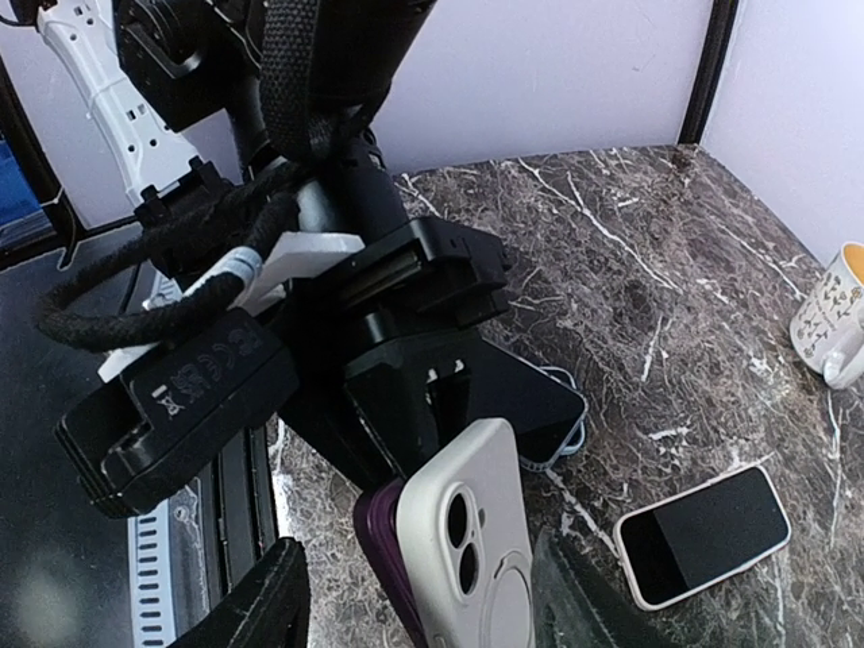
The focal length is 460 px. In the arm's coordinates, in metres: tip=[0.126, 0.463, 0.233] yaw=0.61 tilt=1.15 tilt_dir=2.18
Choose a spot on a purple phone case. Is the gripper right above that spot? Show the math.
Purple phone case: pixel (375, 506)
Where the gripper would land: (422, 577)
Error right in the picture ≈ -0.014 m
Error up in the picture ≈ 0.023 m
Picture right, in the arm's axes = (cos(yaw), sin(yaw)) = (cos(0.61), sin(0.61)) = (0.820, 0.573)
Picture up, in the arm's axes = (-sin(yaw), cos(yaw)) = (-0.573, 0.820)
Move = error right × picture right + error up × picture up = -0.014 × (0.820, 0.573) + 0.023 × (-0.573, 0.820) = (-0.025, 0.011) m
Goal = tip + move = (0.126, 0.463) + (-0.025, 0.011) = (0.101, 0.474) m
Distance to move = √((-0.025)² + 0.011²) = 0.027 m
Lined up (within 0.02 m)? 0.027 ≥ 0.02, so no
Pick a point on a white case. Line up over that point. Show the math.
White case: pixel (475, 469)
Where the gripper would land: (422, 577)
Error right in the picture ≈ 0.016 m
Error up in the picture ≈ 0.035 m
Picture right, in the arm's axes = (cos(yaw), sin(yaw)) = (cos(0.61), sin(0.61)) = (0.820, 0.573)
Picture up, in the arm's axes = (-sin(yaw), cos(yaw)) = (-0.573, 0.820)
Move = error right × picture right + error up × picture up = 0.016 × (0.820, 0.573) + 0.035 × (-0.573, 0.820) = (-0.007, 0.038) m
Goal = tip + move = (0.126, 0.463) + (-0.007, 0.038) = (0.119, 0.501) m
Distance to move = √((-0.007)² + 0.038²) = 0.039 m
Lined up to begin with (within 0.02 m)? 0.039 ≥ 0.02, so no
